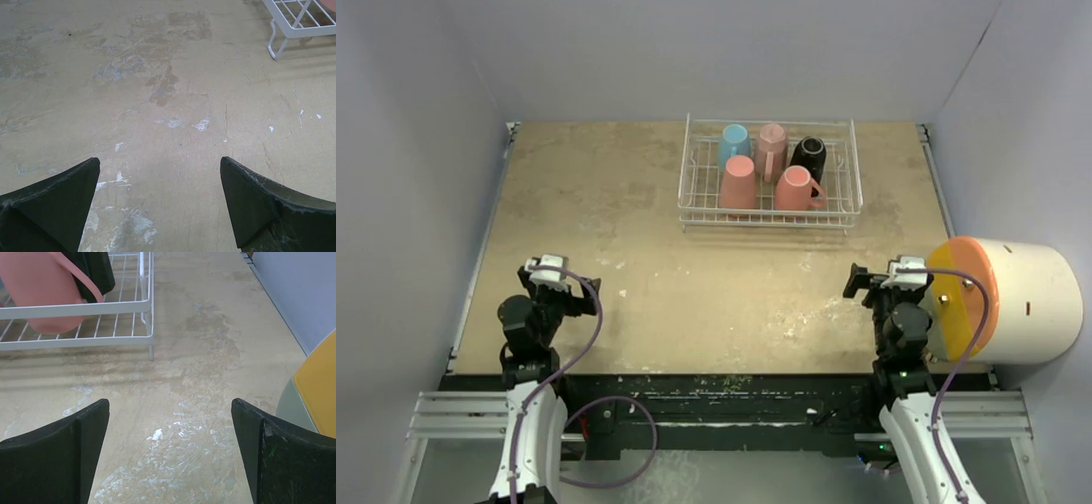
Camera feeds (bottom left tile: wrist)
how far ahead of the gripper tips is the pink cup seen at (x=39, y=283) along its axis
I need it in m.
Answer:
roughly 0.159 m
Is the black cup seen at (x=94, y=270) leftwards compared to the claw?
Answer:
yes
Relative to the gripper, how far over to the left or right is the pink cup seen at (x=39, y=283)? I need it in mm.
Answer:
155 mm left
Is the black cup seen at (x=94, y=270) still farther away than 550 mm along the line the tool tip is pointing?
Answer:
no
